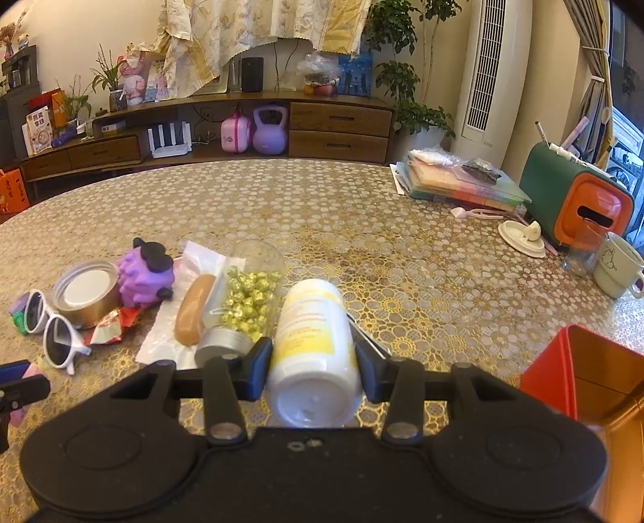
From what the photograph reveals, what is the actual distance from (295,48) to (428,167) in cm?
146.9

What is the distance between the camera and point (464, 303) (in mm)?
268

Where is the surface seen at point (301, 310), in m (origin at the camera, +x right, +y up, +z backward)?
(-0.007, -0.017, -0.143)

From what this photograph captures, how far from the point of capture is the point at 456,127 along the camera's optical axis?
1.385 metres

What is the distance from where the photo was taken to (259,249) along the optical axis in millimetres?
304

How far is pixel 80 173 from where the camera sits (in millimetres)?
1348

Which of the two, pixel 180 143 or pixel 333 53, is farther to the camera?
pixel 180 143

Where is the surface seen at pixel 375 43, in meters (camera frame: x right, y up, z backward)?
(0.316, 1.224, -1.216)

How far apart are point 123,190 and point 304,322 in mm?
463

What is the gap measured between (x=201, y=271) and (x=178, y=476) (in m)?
0.229

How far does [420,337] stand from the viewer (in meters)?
0.234

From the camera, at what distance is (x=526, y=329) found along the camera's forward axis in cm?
24.3

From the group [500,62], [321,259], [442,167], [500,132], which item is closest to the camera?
[321,259]

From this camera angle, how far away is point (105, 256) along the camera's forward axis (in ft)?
0.944

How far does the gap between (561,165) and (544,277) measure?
17.6cm

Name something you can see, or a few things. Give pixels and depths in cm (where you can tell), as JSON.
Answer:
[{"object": "wooden sideboard", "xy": [338, 125], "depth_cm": 134.2}, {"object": "red box", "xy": [580, 374]}, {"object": "white-and-yellow bottle", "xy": [312, 346], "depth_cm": 11.4}]

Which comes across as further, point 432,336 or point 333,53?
point 333,53

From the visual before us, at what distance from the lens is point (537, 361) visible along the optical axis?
18.0 centimetres
